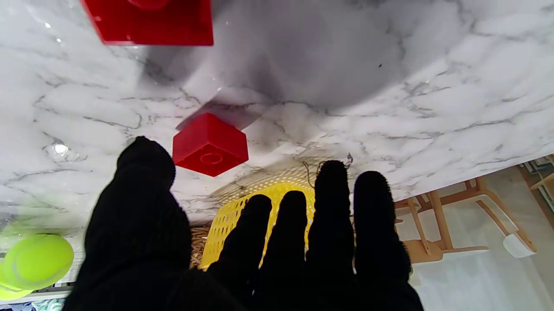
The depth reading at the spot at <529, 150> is 0.268 m.
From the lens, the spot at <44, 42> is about 0.086 m away.
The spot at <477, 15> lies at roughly 0.102 m from the camera.
